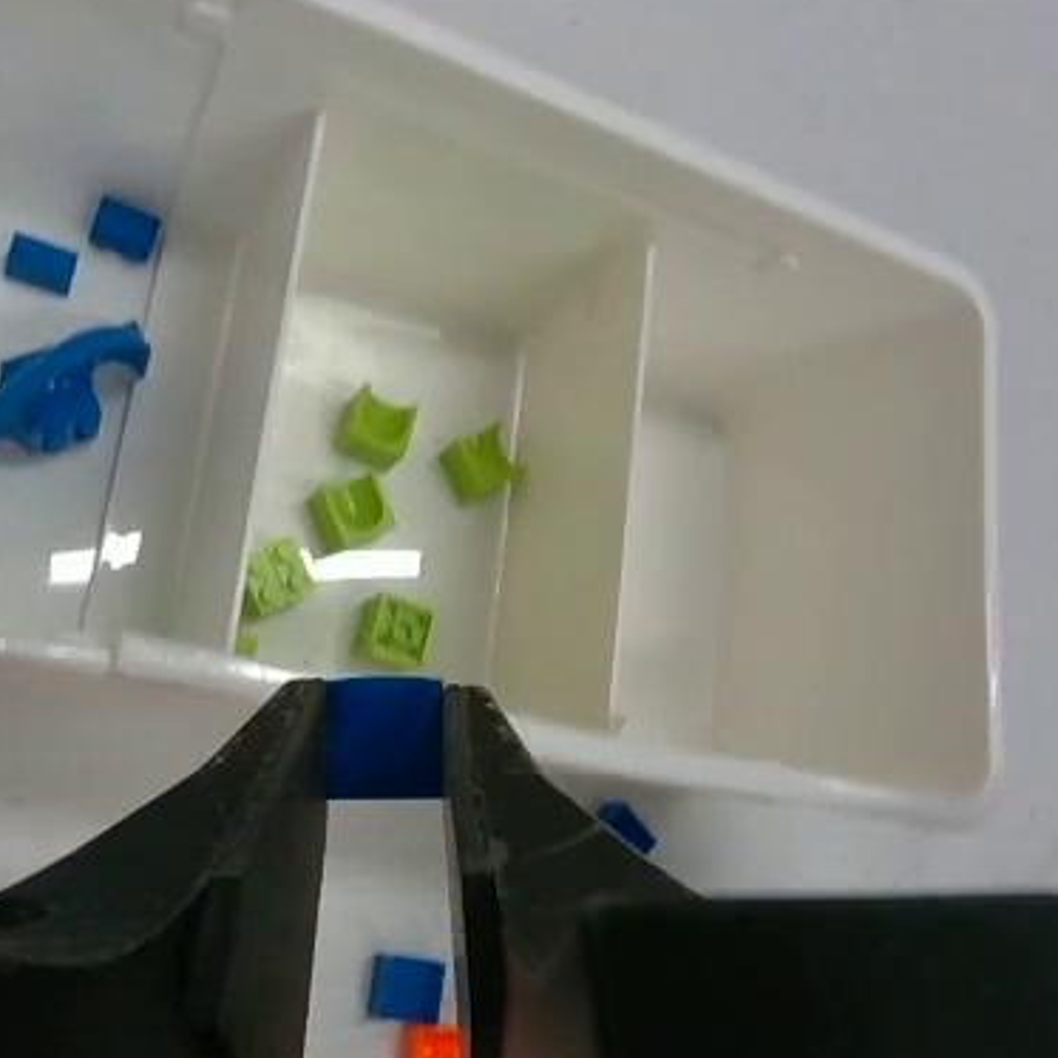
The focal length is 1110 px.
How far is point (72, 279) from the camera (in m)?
0.277
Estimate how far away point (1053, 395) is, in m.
0.439
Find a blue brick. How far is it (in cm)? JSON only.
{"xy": [404, 982], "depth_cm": 27.6}
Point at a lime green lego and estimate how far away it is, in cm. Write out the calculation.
Location: (398, 625)
Edges: (362, 623), (430, 640)
Size in the image = √((430 - 362)² + (640 - 623)²) = 70 px
Actual size ≈ 1.9 cm
Distance from the camera = focal length · actual size / size in the image = 1110 · 1.9 / 70 = 30.1 cm
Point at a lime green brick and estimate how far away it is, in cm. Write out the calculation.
Location: (372, 435)
Edges: (342, 414), (407, 442)
Size in the image = √((407 - 342)² + (442 - 414)²) = 71 px
Actual size ≈ 1.9 cm
Distance from the camera = focal length · actual size / size in the image = 1110 · 1.9 / 71 = 29.7 cm
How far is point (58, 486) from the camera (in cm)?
26.7
